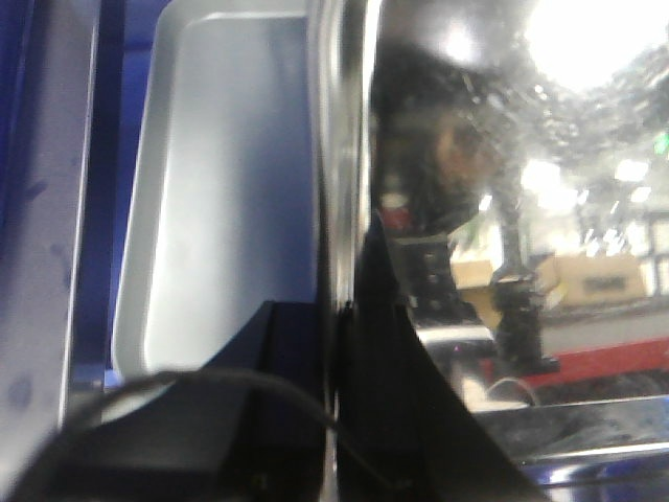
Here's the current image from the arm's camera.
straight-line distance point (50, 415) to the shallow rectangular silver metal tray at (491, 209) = 0.20 meters
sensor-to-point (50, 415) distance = 0.22 meters
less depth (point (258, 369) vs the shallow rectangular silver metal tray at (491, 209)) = point (258, 369)
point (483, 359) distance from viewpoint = 0.17 meters
